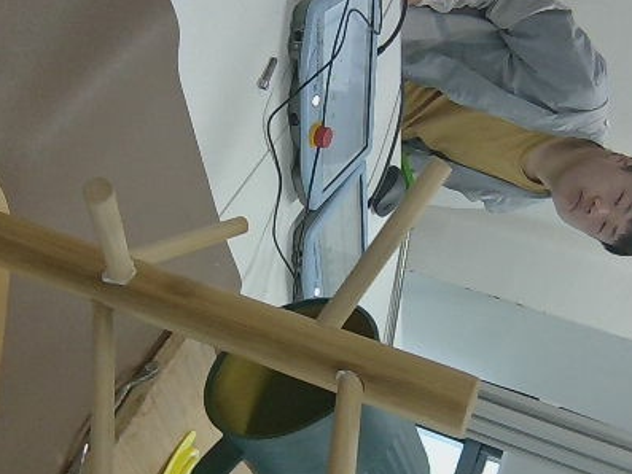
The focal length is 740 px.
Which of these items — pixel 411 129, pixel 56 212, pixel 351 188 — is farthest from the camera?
pixel 411 129

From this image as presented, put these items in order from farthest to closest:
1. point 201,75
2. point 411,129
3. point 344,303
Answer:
point 411,129 → point 201,75 → point 344,303

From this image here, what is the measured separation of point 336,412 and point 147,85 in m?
0.33

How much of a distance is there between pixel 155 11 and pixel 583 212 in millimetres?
1306

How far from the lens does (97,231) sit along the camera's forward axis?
0.868ft

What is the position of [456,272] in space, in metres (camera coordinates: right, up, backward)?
(0.522, -0.134, -2.735)

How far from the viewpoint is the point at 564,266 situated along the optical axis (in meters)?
2.67

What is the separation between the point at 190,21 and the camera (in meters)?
0.73

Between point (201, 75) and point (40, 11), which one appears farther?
point (201, 75)

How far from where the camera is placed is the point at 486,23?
1627mm

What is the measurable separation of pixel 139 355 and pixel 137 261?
1.021 ft

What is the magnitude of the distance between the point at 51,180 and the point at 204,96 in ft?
1.15

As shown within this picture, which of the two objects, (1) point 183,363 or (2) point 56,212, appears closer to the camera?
(2) point 56,212

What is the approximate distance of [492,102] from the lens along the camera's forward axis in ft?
5.31

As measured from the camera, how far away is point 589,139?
166.3 cm

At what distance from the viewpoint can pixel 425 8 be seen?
5.278ft

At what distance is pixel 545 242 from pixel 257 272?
193.9 cm

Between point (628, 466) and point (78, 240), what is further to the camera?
point (628, 466)

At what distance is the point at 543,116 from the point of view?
5.325ft

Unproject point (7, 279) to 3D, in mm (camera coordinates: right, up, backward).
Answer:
(-177, -24, -432)

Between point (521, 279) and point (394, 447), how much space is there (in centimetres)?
245.6

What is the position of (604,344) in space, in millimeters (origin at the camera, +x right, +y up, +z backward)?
(1022, -382, -2577)

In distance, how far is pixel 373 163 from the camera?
1.33 metres
